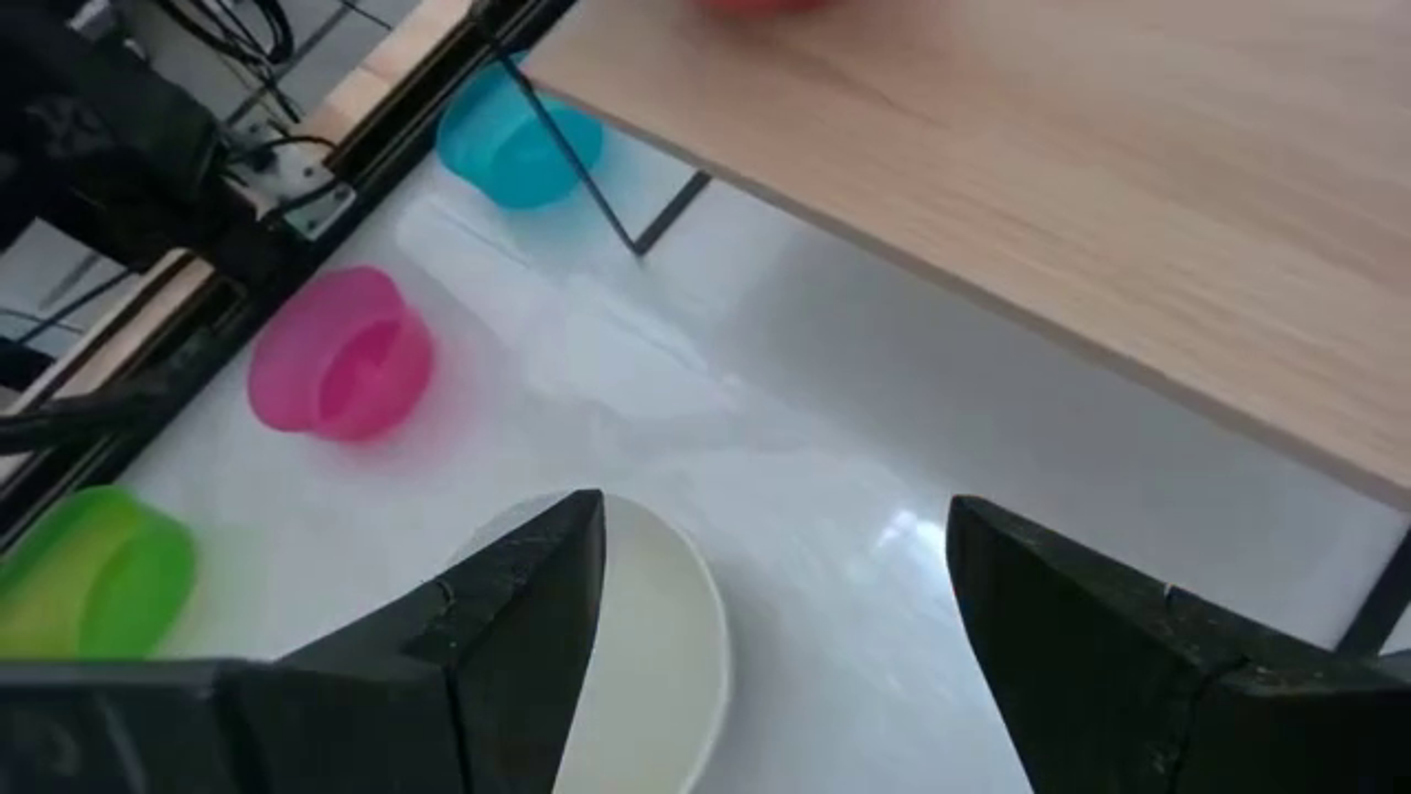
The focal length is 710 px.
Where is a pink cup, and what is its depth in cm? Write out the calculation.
Position in the image: (340, 371)
Edge pixels: (265, 423), (412, 307)
Span in pixels = sqrt((412 - 265)^2 + (423 - 307)^2) = 187 px
True span ≈ 13.2 cm
Depth = focal length * true span / span in pixels = 710 * 13.2 / 187 = 50.1 cm
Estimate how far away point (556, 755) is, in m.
0.086
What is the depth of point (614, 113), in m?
0.318
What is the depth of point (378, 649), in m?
0.061
